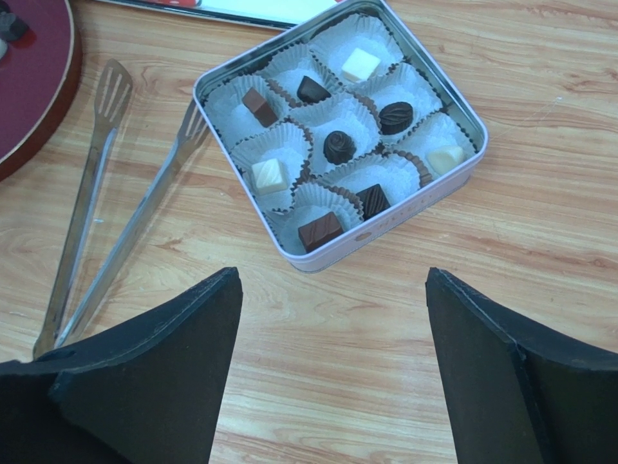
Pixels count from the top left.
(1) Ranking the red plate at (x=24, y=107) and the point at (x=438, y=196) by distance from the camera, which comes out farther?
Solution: the red plate at (x=24, y=107)
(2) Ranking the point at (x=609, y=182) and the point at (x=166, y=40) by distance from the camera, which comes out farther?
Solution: the point at (x=166, y=40)
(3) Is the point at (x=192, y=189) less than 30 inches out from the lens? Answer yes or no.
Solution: yes
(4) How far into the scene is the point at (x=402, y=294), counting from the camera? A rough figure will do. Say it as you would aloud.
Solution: thirteen inches
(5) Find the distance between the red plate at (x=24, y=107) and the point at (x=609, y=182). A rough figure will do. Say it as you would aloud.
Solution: twenty-two inches
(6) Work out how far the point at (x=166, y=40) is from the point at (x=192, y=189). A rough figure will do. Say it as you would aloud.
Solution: seven inches
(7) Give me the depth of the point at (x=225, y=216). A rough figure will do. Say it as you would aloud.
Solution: fifteen inches
